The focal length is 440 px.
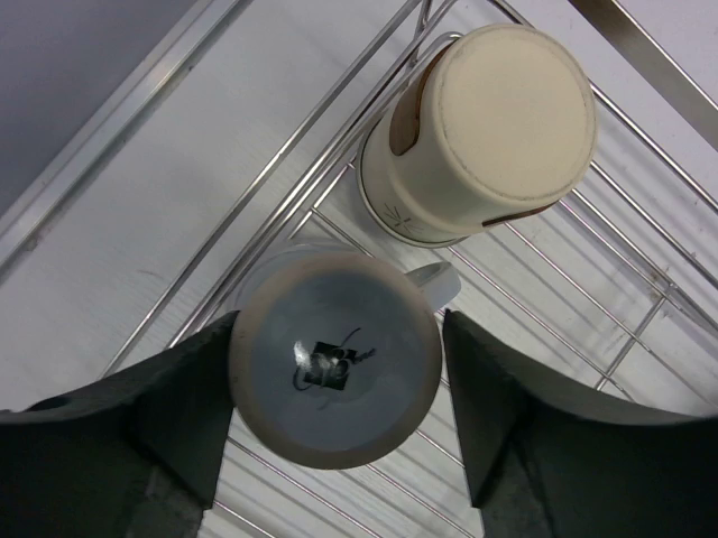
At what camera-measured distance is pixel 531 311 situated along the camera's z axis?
274 mm

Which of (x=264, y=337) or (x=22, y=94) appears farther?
(x=22, y=94)

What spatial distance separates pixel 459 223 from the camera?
18.0cm

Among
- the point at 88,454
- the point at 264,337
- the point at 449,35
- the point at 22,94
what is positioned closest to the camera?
the point at 88,454

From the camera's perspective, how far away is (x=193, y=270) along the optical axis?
0.238m

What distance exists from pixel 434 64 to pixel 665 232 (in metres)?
0.227

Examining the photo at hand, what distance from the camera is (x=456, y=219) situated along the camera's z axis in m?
0.176

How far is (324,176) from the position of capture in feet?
0.814

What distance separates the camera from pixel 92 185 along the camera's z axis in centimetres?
23.1

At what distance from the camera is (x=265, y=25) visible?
24.1 cm

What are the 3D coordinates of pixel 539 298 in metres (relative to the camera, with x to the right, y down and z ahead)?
(0.109, 0.016, 0.275)

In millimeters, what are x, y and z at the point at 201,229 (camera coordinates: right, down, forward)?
(-90, -24, 239)

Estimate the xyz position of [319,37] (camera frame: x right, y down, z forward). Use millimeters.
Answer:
(-26, -133, 245)

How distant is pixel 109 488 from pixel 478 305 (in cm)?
22.8

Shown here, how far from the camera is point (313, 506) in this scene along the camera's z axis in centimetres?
25.6

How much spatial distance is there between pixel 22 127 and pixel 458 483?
31.5 cm

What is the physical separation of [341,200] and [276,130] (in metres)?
0.053

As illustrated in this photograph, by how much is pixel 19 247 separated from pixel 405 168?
20.8cm

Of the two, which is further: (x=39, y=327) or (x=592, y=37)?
(x=592, y=37)

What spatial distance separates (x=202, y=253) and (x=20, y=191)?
0.324 ft

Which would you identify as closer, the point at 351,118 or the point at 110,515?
the point at 110,515

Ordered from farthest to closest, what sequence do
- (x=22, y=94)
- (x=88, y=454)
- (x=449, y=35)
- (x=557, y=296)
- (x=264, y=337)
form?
(x=557, y=296) > (x=449, y=35) > (x=22, y=94) > (x=264, y=337) > (x=88, y=454)

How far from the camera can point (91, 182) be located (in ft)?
0.760
